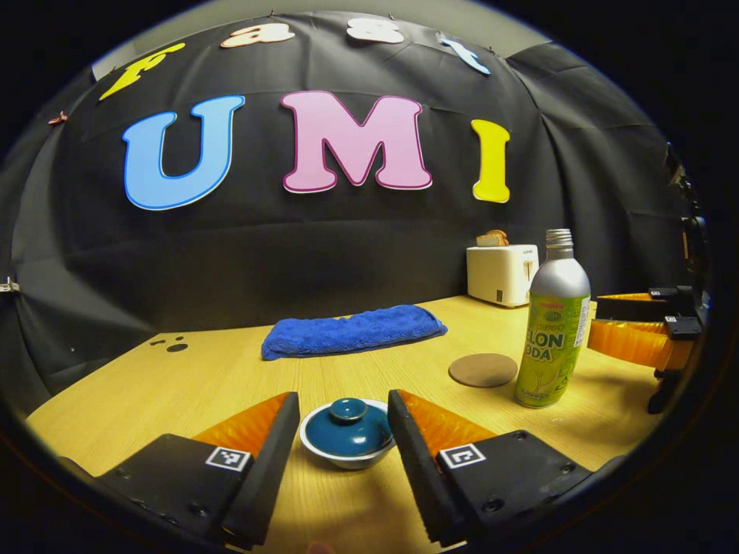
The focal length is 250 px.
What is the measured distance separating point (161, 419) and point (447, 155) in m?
0.801

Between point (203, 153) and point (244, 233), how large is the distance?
0.246 meters

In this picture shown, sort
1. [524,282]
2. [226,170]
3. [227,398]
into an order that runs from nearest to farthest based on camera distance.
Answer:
[227,398] < [226,170] < [524,282]

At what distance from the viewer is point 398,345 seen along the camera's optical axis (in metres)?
0.391

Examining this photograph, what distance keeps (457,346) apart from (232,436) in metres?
0.349

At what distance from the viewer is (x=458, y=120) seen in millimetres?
526

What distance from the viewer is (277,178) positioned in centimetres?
46.2

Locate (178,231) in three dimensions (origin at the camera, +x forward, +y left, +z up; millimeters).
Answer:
(420, 422, 121)

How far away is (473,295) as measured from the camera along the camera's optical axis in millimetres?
631

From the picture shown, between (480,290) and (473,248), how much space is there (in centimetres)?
12.7

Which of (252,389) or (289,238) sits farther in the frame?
(289,238)

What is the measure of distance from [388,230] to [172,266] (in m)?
0.517

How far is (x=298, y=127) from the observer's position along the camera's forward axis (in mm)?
445

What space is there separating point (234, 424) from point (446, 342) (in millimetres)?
351

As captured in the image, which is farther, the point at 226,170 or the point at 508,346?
the point at 226,170

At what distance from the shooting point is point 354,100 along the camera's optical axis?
461mm

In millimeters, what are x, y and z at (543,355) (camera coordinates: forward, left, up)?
(166, -155, -75)

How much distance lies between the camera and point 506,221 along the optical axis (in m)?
0.612

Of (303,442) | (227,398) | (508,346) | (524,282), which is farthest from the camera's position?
(524,282)

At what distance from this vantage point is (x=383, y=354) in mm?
362

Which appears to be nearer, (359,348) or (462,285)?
(359,348)

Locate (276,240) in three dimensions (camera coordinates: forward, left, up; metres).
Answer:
(0.492, 0.196, 0.090)

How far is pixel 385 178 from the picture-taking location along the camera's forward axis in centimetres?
51.6
